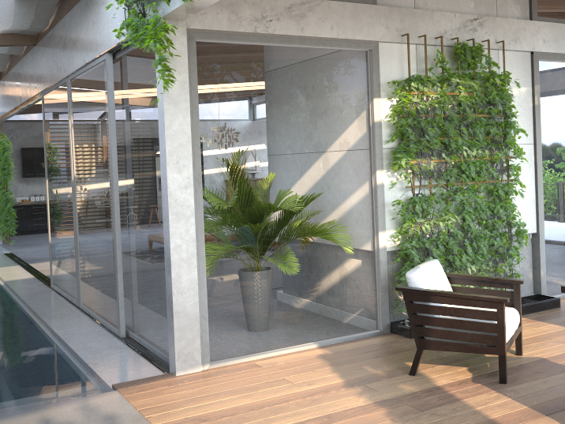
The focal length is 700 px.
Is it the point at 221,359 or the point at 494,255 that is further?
the point at 494,255

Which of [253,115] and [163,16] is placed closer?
[163,16]

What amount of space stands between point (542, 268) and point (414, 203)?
201 cm

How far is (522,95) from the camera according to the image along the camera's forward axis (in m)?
7.12

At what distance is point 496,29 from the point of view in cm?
686

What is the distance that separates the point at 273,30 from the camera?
18.7 ft

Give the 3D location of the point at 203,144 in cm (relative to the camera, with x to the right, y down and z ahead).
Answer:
(-62, -53, 553)

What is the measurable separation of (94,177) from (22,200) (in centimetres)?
1237

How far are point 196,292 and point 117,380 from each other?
2.95ft

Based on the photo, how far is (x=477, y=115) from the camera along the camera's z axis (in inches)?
258

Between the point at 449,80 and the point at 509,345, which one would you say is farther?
the point at 449,80

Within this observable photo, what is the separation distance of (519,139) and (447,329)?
9.59 feet

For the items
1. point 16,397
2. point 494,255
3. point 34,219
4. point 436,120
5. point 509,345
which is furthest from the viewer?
point 34,219

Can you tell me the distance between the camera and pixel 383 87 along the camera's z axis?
6.29 meters

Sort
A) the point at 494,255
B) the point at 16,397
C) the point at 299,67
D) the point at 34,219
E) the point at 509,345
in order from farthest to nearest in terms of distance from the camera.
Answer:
the point at 34,219, the point at 494,255, the point at 299,67, the point at 16,397, the point at 509,345

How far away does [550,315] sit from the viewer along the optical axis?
22.1 feet

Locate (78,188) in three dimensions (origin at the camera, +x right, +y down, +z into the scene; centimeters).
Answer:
(-233, -28, 819)

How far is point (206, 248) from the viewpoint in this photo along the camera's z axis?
18.3ft

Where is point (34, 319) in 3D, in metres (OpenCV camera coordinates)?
(-2.84, 1.22, 8.29)

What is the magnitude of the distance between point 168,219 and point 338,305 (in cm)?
174

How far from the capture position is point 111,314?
716 centimetres

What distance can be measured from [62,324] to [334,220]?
11.1 ft

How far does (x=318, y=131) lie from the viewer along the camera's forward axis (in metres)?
6.01
